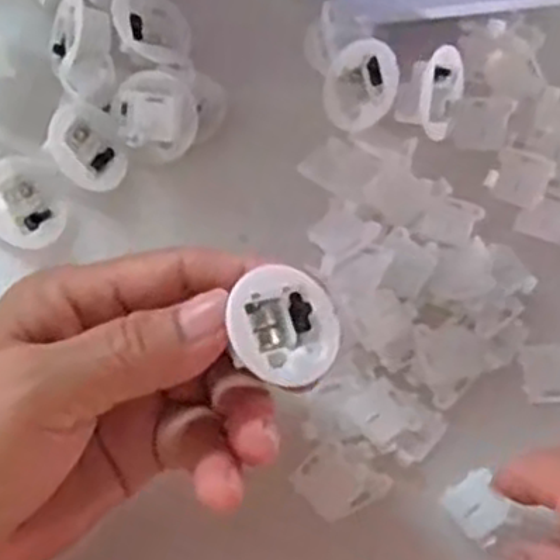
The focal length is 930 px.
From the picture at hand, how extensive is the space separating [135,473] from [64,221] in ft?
0.344

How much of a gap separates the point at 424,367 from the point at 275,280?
0.083 metres

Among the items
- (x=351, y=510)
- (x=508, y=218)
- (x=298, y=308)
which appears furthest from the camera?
(x=508, y=218)

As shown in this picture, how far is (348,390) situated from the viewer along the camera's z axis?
30.7 cm

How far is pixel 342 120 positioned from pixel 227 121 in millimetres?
44

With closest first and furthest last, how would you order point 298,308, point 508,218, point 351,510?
point 298,308, point 351,510, point 508,218

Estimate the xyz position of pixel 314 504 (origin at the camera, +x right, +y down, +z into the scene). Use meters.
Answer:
(0.011, 0.073, 0.298)

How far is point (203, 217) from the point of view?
0.338m

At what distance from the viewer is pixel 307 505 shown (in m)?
0.298

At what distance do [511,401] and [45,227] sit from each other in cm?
17.4

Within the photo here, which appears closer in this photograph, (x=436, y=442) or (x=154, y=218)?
(x=436, y=442)

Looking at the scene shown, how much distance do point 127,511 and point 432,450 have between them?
10.1 centimetres

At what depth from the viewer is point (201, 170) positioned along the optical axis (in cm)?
34.6

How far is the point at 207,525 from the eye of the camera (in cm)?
29.8

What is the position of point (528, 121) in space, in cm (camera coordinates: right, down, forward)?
(9.1, -5.8, 34.8)

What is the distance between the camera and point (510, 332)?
12.57 inches

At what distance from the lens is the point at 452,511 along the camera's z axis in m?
0.294

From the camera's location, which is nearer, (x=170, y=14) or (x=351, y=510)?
(x=351, y=510)

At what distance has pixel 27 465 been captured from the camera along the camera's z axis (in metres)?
0.236

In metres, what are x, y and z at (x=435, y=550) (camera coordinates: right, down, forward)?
(0.049, 0.086, 0.292)

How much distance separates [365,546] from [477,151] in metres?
0.149

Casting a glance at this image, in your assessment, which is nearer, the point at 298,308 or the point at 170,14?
the point at 298,308

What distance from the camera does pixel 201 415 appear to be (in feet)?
0.884
